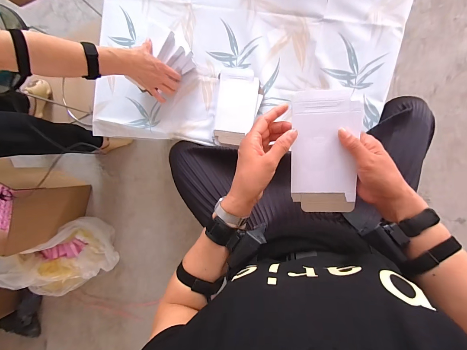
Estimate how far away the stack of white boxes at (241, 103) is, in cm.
65.3
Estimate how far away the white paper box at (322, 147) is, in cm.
39.4
